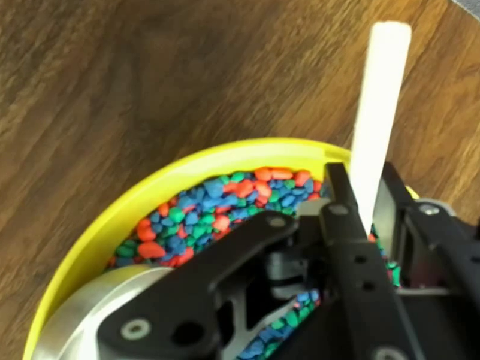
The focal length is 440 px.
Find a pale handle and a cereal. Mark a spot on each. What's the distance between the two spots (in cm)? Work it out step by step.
Pale handle: at (382, 96), depth ≈ 14.1 cm
Cereal: at (226, 198), depth ≈ 18.6 cm
Gap across the image ≈ 6.7 cm
Depth gap = 18.6 − 14.1 = 4.5 cm
Total distance = √(gap across the image² + depth gap²) = √(6.7² + 4.5²) = 8.1 cm
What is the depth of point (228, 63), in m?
0.228
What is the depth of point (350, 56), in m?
0.247
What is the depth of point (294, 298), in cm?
12.5
